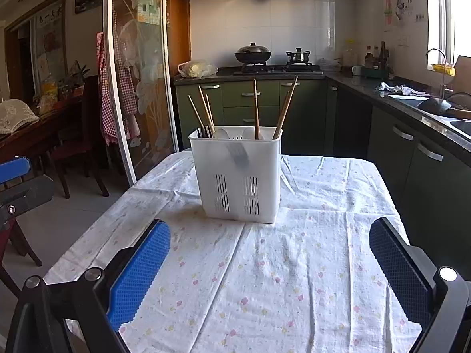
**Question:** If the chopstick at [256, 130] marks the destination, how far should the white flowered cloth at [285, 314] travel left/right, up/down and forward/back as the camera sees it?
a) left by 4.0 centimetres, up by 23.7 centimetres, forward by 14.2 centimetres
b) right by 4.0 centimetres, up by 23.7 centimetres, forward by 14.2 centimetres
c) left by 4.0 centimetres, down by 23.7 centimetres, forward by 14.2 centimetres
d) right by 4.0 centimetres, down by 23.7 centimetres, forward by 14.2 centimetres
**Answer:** a

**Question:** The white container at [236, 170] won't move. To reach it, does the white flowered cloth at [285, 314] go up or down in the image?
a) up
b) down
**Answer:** a

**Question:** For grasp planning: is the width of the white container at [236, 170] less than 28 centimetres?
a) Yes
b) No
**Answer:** a

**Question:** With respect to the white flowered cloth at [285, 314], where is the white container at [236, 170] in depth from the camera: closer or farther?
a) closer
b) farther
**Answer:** b

